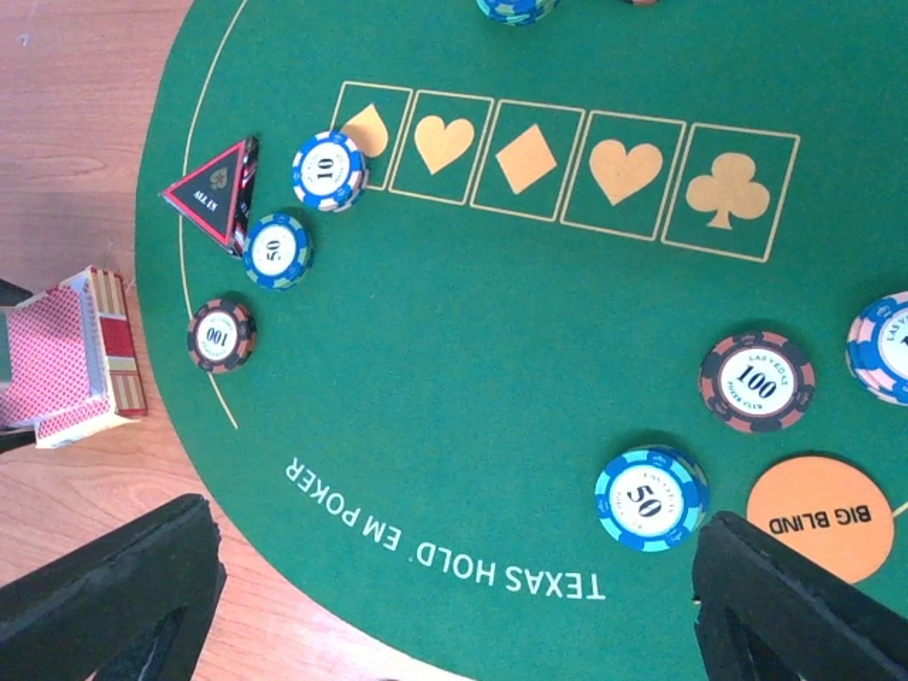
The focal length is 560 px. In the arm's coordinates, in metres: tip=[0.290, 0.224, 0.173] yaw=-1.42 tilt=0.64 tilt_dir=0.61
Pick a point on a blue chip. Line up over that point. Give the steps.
Blue chip: pixel (647, 495)
Spot straight below the gripper: (575, 455)
Error right in the image ≈ 0.029 m
Error up in the image ≈ -0.014 m
Image right, in the arm's axes = (cos(yaw), sin(yaw)) = (cos(-1.42), sin(-1.42)) = (0.150, -0.989)
Image up, in the arm's axes = (-sin(yaw), cos(yaw)) = (0.989, 0.150)
Move = error right × image right + error up × image up = 0.029 × (0.150, -0.989) + (-0.014) × (0.989, 0.150) = (-0.009, -0.031) m
Goal = tip + move = (0.290, 0.224) + (-0.009, -0.031) = (0.281, 0.193) m
Length of the move = √((-0.009)² + (-0.031)²) = 0.032 m
Lined up before the move (within 0.02 m)? 0.032 ≥ 0.02, so no
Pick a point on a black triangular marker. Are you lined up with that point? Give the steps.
Black triangular marker: pixel (213, 197)
Spot straight below the gripper: (575, 455)
Error right in the image ≈ -0.194 m
Error up in the image ≈ 0.135 m
Image right, in the arm's axes = (cos(yaw), sin(yaw)) = (cos(-1.42), sin(-1.42)) = (0.150, -0.989)
Image up, in the arm's axes = (-sin(yaw), cos(yaw)) = (0.989, 0.150)
Move = error right × image right + error up × image up = -0.194 × (0.150, -0.989) + 0.135 × (0.989, 0.150) = (0.104, 0.212) m
Goal = tip + move = (0.290, 0.224) + (0.104, 0.212) = (0.394, 0.436) m
Length of the move = √(0.104² + 0.212²) = 0.236 m
Lined up (within 0.02 m)? 0.236 ≥ 0.02, so no
